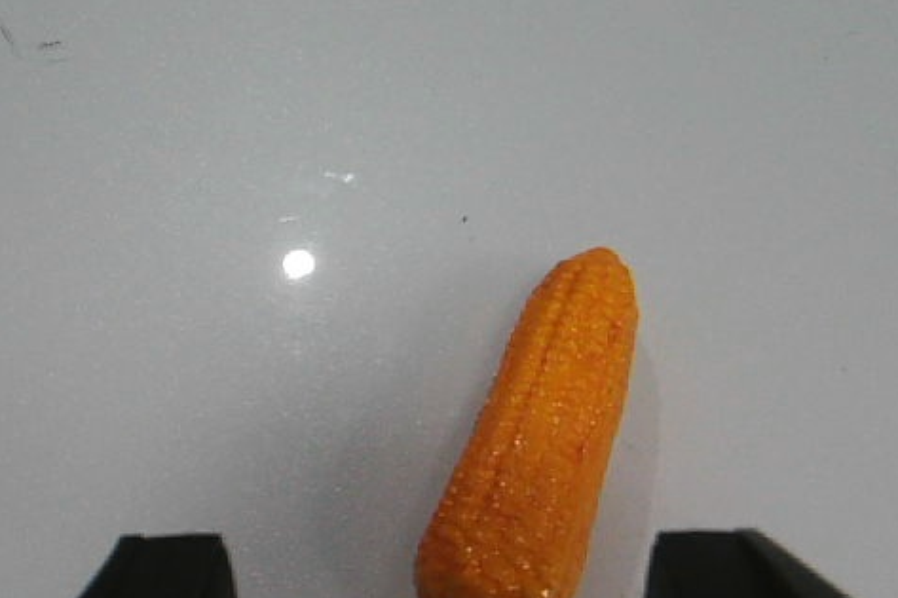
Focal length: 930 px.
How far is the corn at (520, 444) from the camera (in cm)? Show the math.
Actual span ≈ 4.1 cm
Endpoints: (476, 425), (603, 480)
Span in the image = sqrt((603 - 476)^2 + (480 - 425)^2) = 138 px
Distance from the camera = focal length * actual span / span in the image = 930 * 4.1 / 138 = 27.6 cm
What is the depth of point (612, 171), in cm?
35.8
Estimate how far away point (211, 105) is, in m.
0.385
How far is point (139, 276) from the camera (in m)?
0.353
